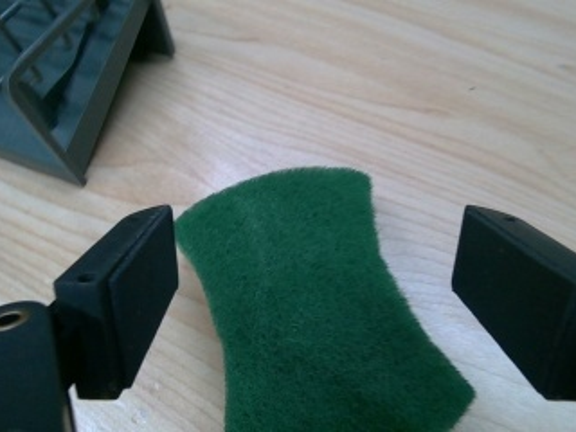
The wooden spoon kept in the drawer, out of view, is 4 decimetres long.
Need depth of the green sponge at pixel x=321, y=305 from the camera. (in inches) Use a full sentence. The camera sees the green sponge at pixel x=321, y=305 at a depth of 4.8 in.
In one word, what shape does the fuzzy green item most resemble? Hourglass
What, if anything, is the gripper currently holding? The gripper does not appear to be holding anything, as its jaws are open.
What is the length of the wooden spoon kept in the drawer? The wooden spoon is 4 decimetres long.
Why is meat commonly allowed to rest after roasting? Resting allows the meat to retain more of its juices when it is carved.
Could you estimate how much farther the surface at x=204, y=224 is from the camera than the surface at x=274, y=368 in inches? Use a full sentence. The depth gap between the surface at x=274, y=368 and the farther surface at x=204, y=224 is 0.9 in.
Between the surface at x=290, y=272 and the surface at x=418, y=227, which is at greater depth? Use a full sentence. Of the two, the surface at x=290, y=272 and the surface at x=418, y=227, the farther is the surface at x=418, y=227.
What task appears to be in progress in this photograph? The gripper appears to be positioned to pick up the green pad, or to have just released it.
